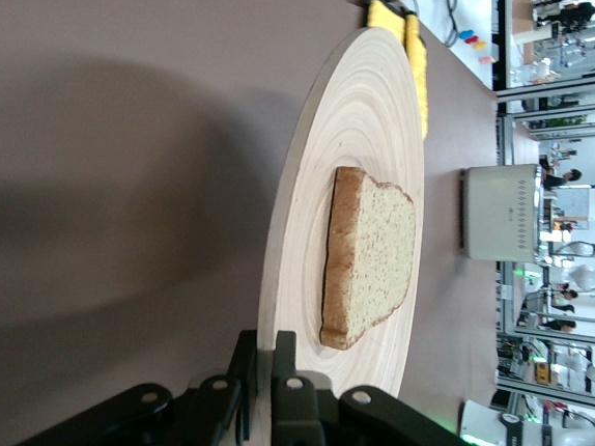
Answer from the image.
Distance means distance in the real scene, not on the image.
how far is it point <254, 437> to point <5, 300>
Reply in plain English.
approx 23.0 centimeters
Is it point <5, 300> or point <238, 58> that's farther from the camera? Reply in plain English.
It would be point <238, 58>.
Looking at this photo, what's the depth of point <291, 284>? Reply in plain English.
20.5 centimeters from the camera.
Is point <201, 371> nearer the camera than point <87, 387>, or is it the reverse? Reply in plain English.
Point <87, 387>, I think.
